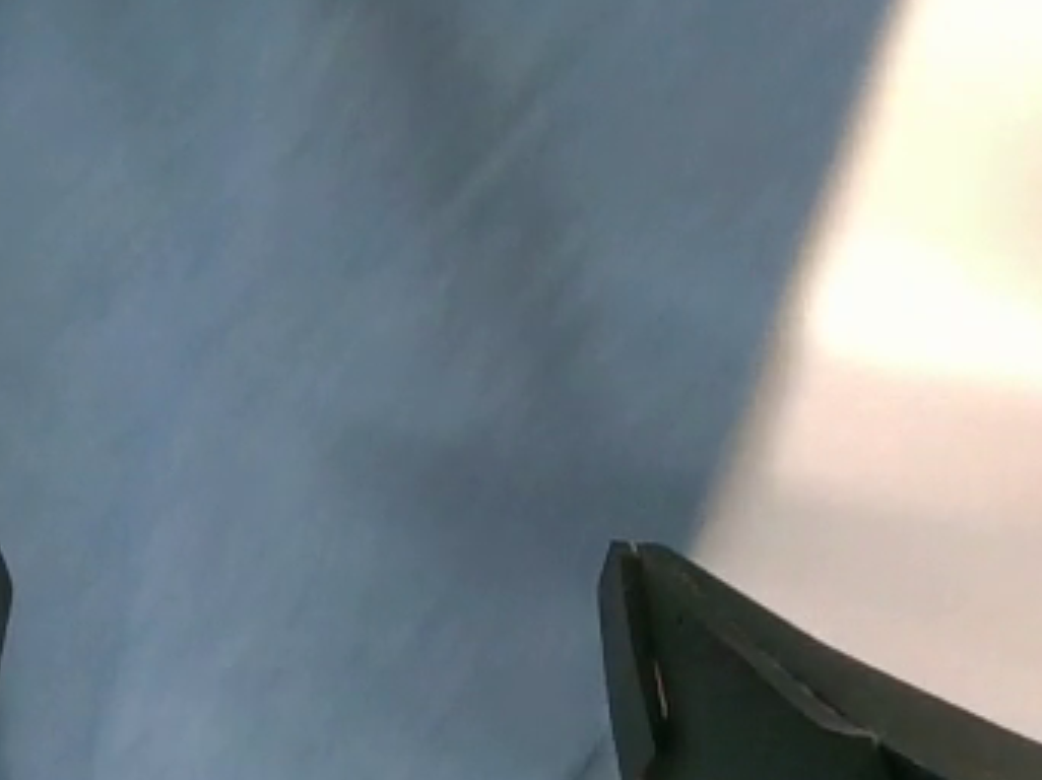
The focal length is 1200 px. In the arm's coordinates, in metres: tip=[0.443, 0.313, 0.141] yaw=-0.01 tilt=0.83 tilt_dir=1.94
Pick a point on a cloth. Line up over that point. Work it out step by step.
Cloth: pixel (211, 147)
Where the gripper would land: (518, 452)
Offset right in the image ≈ -0.070 m
Offset up in the image ≈ 0.064 m
Image right, in the arm's axes = (cos(yaw), sin(yaw)) = (cos(-0.01), sin(-0.01)) = (1.000, -0.010)
Image up, in the arm's axes = (-sin(yaw), cos(yaw)) = (0.010, 1.000)
Move = offset right * image right + offset up * image up = -0.070 * (1.000, -0.010) + 0.064 * (0.010, 1.000) = (-0.069, 0.065) m
Goal = tip + move = (0.443, 0.313) + (-0.069, 0.065) = (0.374, 0.378) m
Length of the move = sqrt((-0.069)^2 + 0.065^2) = 0.095 m
Lined up already (within 0.02 m)? 0.095 >= 0.02, so no
